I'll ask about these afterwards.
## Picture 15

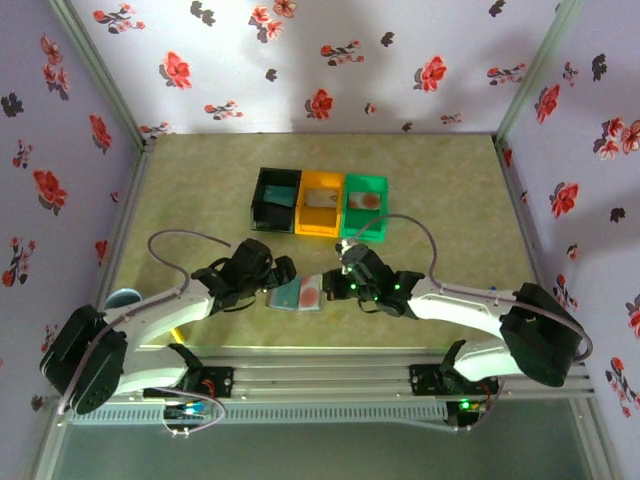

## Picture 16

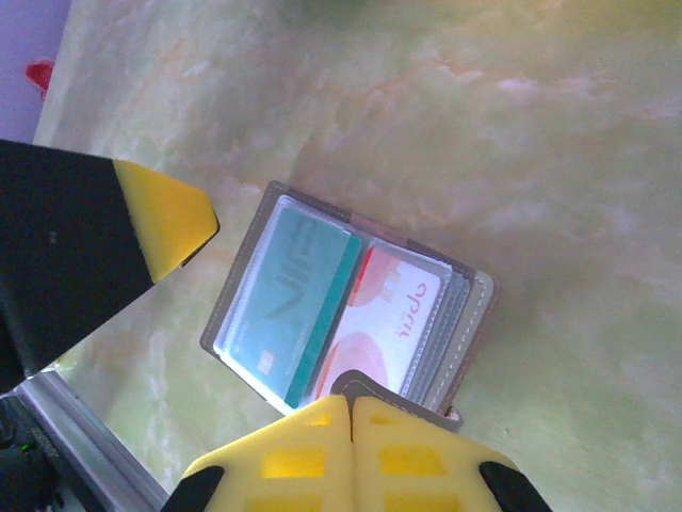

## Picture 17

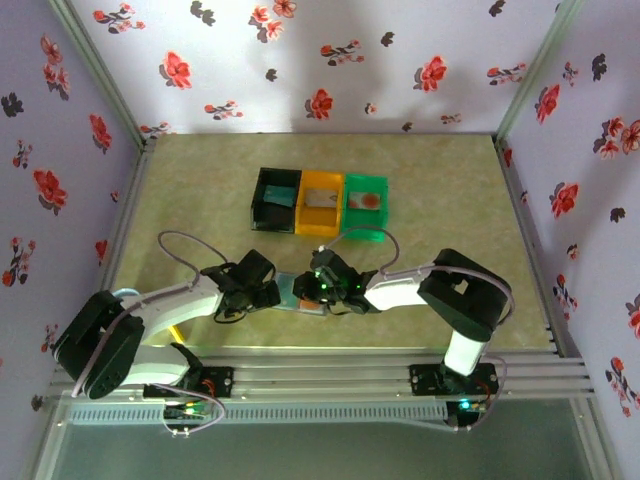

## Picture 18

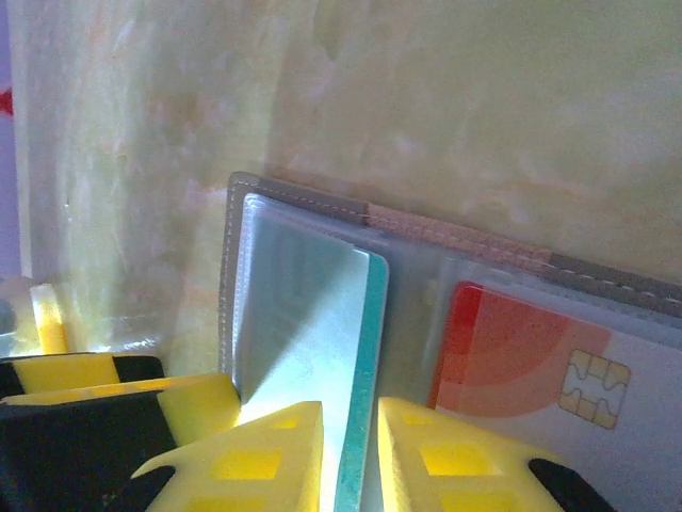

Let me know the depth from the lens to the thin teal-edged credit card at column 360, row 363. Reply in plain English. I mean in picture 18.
11.0 cm.

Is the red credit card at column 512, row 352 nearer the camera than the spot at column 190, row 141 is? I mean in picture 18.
Yes.

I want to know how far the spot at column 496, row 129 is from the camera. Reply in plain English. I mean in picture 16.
16.9 cm, roughly.

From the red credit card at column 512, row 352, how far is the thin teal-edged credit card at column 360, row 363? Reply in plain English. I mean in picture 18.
The distance is about 4.0 cm.

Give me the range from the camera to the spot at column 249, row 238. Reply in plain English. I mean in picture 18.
Roughly 14.3 cm.

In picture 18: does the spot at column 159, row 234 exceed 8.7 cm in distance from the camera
Yes.

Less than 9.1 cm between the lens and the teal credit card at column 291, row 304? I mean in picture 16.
No.

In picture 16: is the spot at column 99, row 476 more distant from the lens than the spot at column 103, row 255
Yes.

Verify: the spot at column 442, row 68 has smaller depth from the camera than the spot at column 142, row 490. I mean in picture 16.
Yes.

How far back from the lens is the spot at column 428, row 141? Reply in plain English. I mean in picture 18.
About 9.5 cm from the camera.

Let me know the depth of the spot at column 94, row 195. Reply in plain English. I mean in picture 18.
Close to 25.7 cm.

